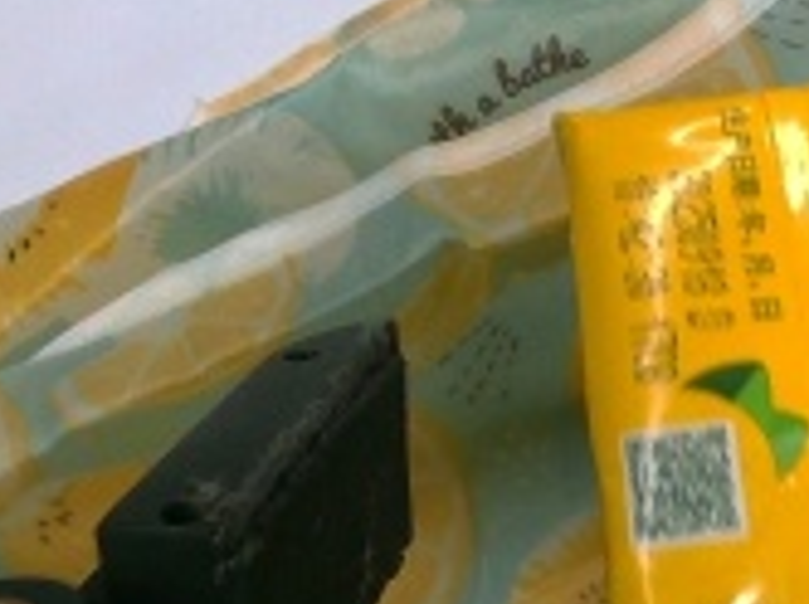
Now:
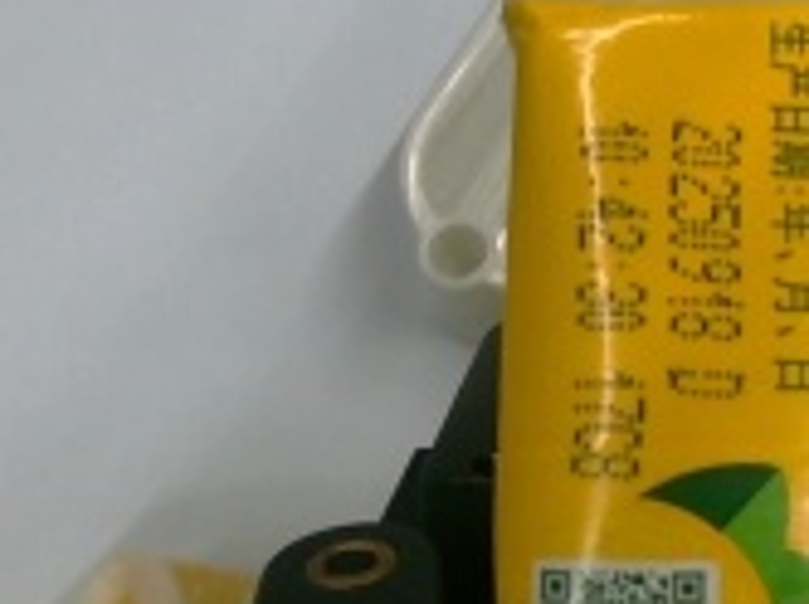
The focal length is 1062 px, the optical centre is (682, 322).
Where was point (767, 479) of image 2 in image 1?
moved
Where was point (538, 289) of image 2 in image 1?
moved
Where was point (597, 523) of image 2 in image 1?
moved
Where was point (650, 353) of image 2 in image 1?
moved
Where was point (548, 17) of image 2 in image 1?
moved
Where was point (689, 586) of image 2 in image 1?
moved
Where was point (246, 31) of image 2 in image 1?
out of view
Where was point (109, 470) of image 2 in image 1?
out of view
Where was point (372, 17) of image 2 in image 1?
out of view
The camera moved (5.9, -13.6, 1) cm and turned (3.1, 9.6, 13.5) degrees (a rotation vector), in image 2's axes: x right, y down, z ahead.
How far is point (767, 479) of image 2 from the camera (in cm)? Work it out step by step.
In image 1: it moved, so can't triangulate
Depth by eye ≈ 7.1 cm
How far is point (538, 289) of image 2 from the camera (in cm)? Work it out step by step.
In image 1: it moved, so can't triangulate
Depth by eye ≈ 7.3 cm
